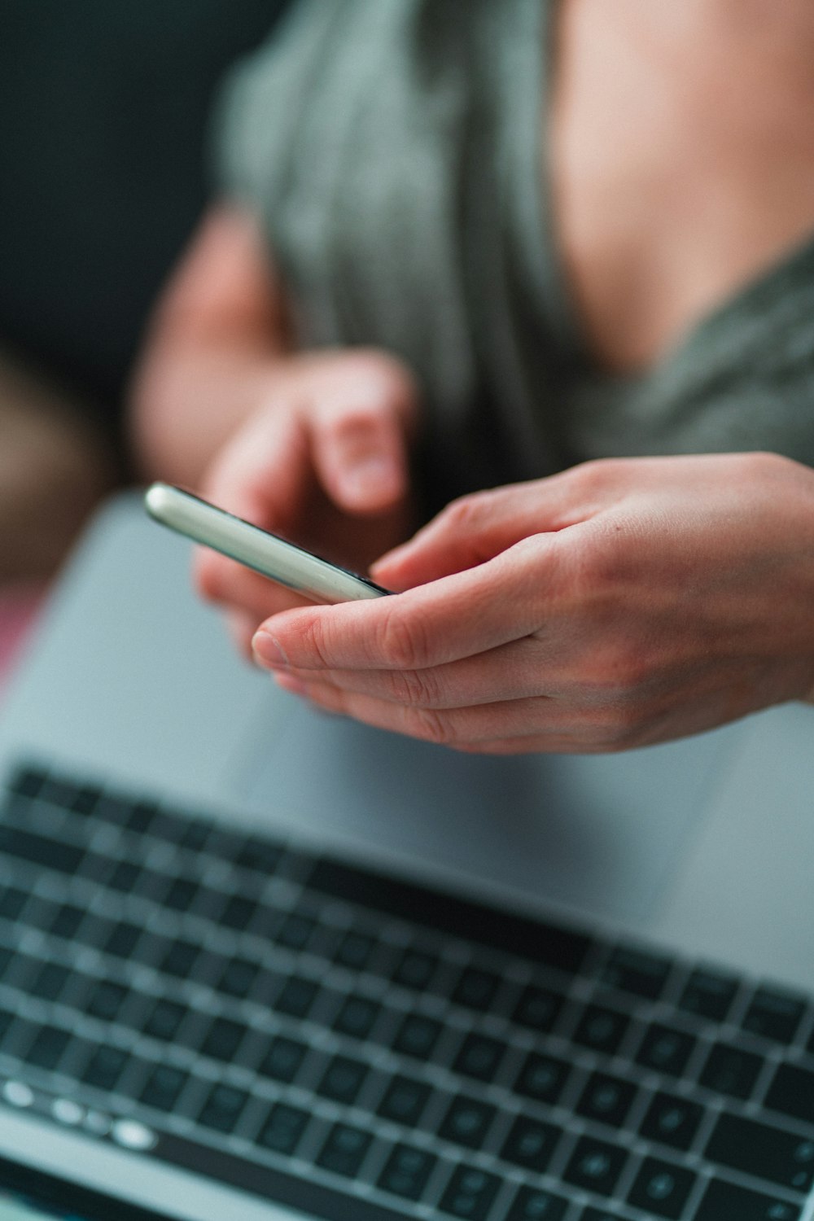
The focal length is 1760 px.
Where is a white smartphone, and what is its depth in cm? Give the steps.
Position in the image: (256, 547)
Edges: (144, 493), (381, 596)
Span in pixels = sqrt((381 - 144)^2 + (596 - 493)^2) = 258 px
Real span ≈ 6.8 cm
Distance from the camera = focal length * real span / span in pixels = 1760 * 6.8 / 258 = 46.4 cm
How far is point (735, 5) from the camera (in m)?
0.65
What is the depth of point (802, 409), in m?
0.65
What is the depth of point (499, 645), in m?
0.47
